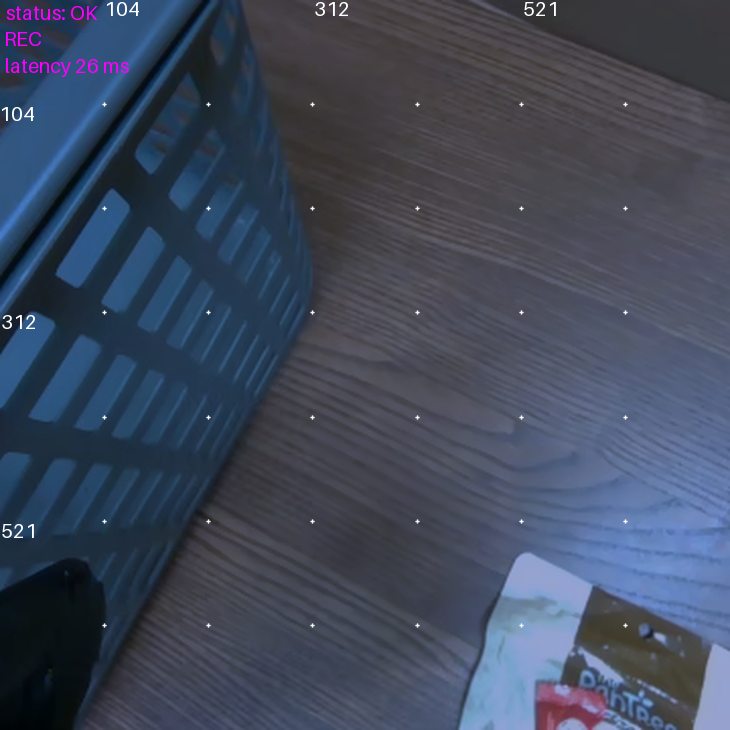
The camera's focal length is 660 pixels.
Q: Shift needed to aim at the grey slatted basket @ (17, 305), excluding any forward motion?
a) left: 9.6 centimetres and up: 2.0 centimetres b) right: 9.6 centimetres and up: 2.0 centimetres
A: a
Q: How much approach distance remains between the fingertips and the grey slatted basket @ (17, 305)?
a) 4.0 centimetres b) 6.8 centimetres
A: b
